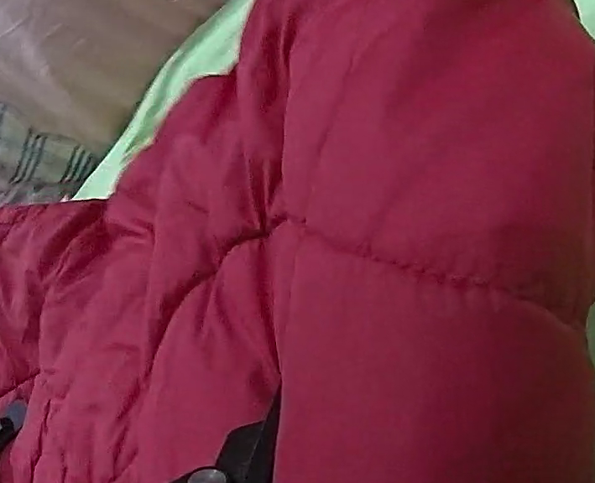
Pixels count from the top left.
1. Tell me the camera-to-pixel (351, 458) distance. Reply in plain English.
I'd say 6.7 centimeters.
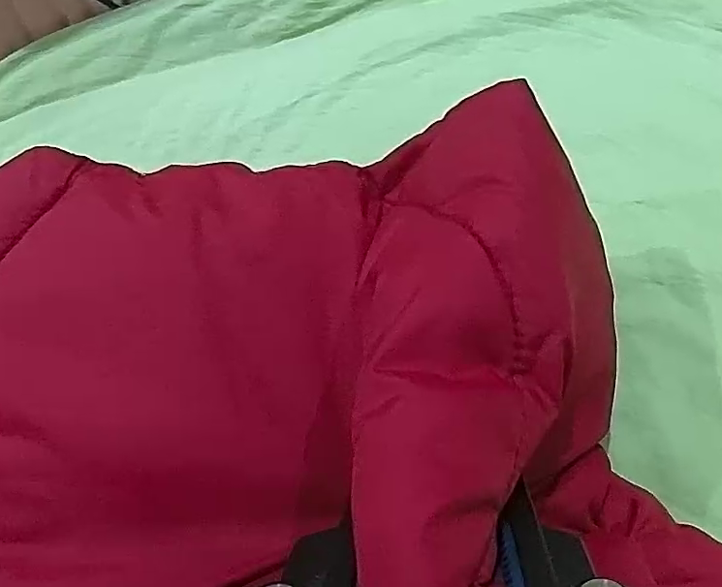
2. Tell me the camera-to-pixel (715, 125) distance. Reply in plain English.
I'd say 21.4 centimeters.
